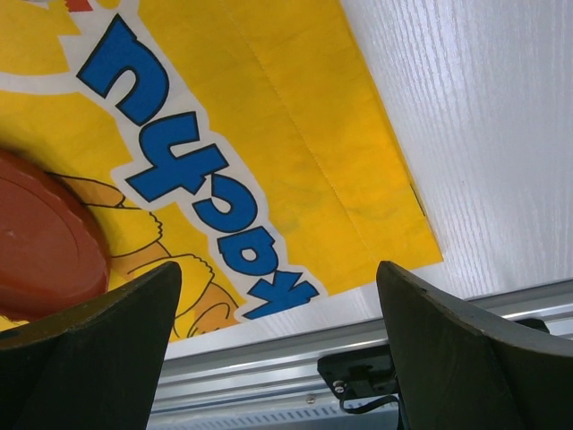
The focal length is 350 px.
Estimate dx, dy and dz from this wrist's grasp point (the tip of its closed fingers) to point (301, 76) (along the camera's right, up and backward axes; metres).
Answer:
(0.011, 0.093, -0.032)

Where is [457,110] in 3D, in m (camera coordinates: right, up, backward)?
(0.092, 0.058, -0.188)

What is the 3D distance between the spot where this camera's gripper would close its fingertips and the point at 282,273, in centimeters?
12.3

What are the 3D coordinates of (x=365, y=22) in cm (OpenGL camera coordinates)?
(3.8, 9.3, -16.7)

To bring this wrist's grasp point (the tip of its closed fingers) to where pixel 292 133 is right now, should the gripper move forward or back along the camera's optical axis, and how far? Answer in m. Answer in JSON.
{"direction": "forward", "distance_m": 0.052}

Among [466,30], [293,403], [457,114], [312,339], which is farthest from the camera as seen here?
[293,403]

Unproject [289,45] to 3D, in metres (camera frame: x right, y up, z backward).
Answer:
(0.002, 0.086, -0.173)

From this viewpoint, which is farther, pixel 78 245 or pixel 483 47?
pixel 78 245

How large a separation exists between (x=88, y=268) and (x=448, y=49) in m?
0.291

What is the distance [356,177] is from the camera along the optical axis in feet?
0.707

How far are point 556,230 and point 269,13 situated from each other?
8.89 inches

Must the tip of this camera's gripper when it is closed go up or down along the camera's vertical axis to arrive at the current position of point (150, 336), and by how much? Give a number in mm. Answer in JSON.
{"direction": "down", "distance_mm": 19}

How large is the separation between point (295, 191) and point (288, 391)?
0.260 m

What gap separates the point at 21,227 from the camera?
0.261 meters

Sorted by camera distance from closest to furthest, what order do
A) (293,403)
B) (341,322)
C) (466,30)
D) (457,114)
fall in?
(466,30) < (457,114) < (341,322) < (293,403)

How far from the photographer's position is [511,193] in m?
0.217

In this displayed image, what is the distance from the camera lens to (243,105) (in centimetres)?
19.3

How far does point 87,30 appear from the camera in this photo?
0.176m

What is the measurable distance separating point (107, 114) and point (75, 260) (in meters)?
0.136

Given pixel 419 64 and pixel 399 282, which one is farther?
pixel 419 64

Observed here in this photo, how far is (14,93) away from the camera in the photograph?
0.653ft

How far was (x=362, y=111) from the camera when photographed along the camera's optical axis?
19.0cm

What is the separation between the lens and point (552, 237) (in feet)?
0.771

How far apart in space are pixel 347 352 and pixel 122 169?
0.252 metres

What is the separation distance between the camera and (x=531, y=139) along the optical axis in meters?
0.195

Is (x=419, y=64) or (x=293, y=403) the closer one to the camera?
(x=419, y=64)

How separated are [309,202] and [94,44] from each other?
148 millimetres
